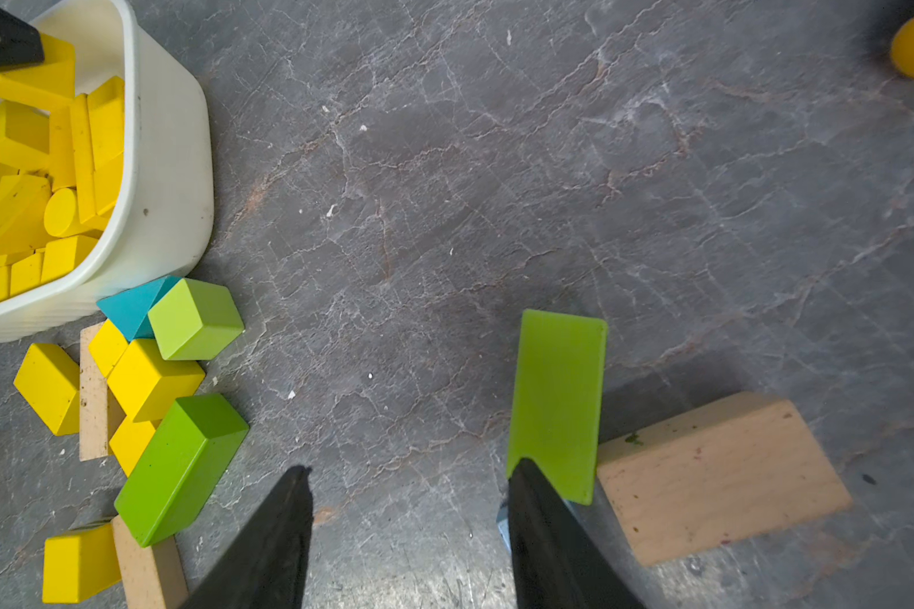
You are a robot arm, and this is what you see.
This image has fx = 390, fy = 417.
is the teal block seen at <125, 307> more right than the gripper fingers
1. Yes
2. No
2
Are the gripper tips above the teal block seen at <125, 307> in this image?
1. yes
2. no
2
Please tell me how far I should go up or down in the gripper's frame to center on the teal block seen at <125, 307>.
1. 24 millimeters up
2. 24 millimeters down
2
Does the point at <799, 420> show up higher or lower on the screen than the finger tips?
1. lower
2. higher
2
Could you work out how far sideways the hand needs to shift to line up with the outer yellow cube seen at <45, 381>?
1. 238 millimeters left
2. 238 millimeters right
1
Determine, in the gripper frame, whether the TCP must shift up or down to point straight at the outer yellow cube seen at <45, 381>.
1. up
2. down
2
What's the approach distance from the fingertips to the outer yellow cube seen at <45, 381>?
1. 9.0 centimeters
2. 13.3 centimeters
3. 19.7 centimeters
2
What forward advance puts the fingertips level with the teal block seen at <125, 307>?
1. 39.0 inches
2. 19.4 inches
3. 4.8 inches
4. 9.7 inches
3
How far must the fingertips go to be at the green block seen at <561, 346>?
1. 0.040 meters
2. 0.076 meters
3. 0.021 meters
2
